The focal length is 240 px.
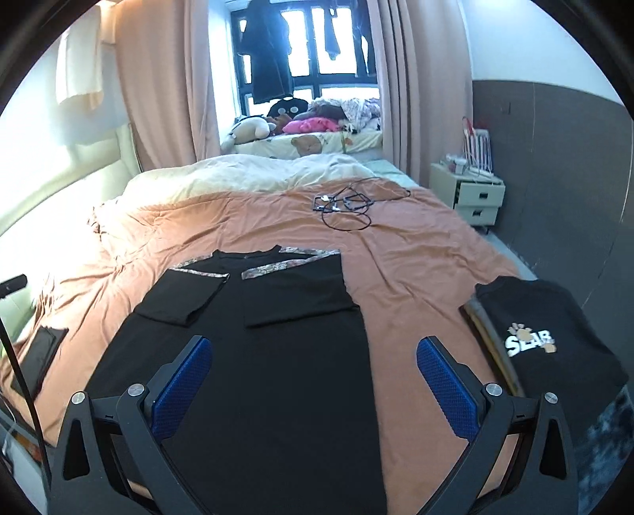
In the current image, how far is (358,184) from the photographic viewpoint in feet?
3.33

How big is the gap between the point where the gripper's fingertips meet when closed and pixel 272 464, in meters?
0.27

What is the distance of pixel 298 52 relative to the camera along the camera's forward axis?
1.73 meters

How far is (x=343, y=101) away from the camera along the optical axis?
5.185ft

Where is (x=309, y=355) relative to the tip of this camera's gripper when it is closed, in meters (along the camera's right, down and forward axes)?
(-0.008, 0.132, 0.314)

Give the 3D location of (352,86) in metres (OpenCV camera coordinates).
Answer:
(0.368, -1.659, 1.916)

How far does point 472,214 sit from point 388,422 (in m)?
1.45

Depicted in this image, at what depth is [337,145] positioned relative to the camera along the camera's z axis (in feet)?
5.14

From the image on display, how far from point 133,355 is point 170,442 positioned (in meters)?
0.26

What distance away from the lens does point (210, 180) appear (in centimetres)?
111.9

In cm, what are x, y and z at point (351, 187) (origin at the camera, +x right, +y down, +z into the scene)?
(15.8, -31.9, 100.8)

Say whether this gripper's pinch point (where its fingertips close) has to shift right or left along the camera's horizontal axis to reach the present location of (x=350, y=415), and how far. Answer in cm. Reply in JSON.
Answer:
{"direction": "right", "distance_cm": 5.5}

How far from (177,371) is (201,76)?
172.0 centimetres

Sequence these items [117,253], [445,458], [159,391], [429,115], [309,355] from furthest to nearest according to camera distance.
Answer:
[429,115]
[117,253]
[309,355]
[445,458]
[159,391]

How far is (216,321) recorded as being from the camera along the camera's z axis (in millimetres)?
531

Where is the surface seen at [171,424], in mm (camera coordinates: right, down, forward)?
(-49, 56, 64)

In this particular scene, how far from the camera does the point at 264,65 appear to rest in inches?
57.00

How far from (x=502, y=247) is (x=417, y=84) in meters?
1.17

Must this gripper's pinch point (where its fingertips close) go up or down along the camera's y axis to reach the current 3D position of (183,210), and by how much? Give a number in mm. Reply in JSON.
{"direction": "up", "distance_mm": 285}

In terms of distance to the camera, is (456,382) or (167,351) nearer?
(456,382)

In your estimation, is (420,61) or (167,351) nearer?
(167,351)

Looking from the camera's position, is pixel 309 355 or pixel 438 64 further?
pixel 438 64

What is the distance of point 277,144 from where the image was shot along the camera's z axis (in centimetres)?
155.6

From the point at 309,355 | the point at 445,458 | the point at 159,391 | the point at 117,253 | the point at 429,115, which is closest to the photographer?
the point at 159,391

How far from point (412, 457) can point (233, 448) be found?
25.7 centimetres

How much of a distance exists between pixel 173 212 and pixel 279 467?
1122mm

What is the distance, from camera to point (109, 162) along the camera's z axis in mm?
1184
